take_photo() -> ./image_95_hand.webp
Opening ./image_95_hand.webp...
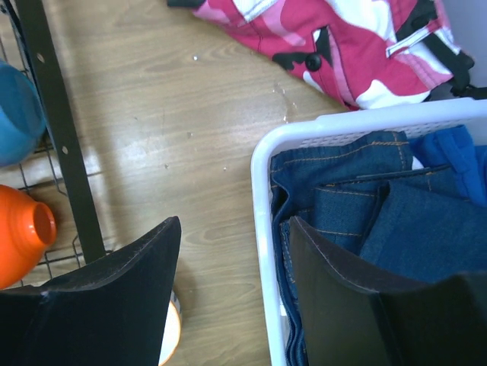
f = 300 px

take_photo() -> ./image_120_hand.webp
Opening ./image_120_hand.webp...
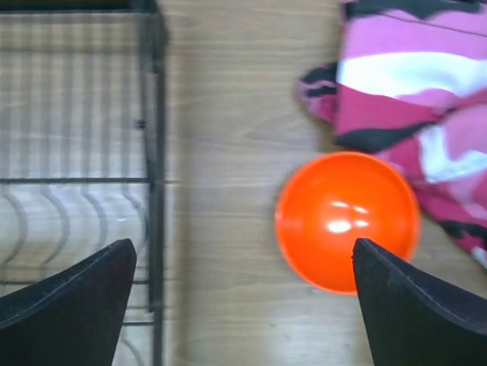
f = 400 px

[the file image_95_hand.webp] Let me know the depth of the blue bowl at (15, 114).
About 28.6 cm

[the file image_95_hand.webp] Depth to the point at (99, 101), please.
About 35.7 cm

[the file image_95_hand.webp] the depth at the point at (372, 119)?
About 26.0 cm

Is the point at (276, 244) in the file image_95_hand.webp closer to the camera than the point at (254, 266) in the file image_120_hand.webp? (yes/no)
Yes

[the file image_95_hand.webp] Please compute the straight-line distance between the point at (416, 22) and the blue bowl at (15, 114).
About 40.2 cm

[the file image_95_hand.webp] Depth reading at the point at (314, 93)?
About 35.9 cm

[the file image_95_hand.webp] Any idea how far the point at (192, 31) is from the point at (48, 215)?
About 26.7 cm

